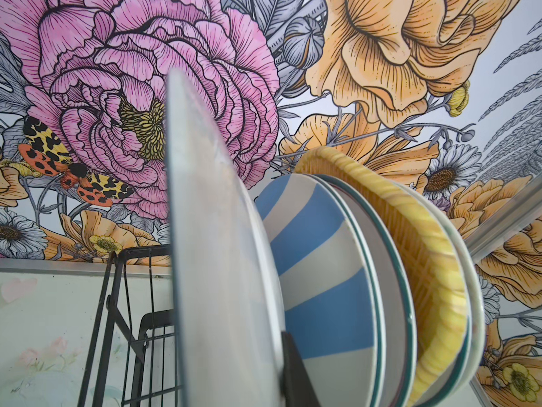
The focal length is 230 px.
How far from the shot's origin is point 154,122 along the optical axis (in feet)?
1.080

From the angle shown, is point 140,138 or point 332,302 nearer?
point 332,302

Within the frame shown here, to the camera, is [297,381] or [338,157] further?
[338,157]

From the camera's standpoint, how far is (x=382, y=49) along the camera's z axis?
0.304 meters

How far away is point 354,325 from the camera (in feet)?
0.408

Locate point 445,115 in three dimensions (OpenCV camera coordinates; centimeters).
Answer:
(27.1, -12.7, 36.8)

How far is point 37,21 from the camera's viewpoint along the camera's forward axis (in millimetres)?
253

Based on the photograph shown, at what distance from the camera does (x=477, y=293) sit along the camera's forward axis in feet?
0.475

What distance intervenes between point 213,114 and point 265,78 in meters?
0.086

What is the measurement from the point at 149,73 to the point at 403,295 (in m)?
0.346

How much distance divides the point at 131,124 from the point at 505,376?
859 millimetres

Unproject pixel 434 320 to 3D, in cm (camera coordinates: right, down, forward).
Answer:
(8.4, 5.6, 11.6)

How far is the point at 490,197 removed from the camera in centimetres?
48.8

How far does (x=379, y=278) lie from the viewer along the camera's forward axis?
13.2cm

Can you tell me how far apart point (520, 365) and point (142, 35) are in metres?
0.854

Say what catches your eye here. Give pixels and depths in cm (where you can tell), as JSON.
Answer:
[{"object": "blue-and-white striped plate", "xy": [321, 268], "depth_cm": 15.7}, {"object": "yellow woven-look plate", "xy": [433, 268], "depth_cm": 11.7}, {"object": "plain white plate", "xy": [222, 247]}]

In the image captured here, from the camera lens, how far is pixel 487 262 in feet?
1.802

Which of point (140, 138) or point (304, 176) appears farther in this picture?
point (140, 138)
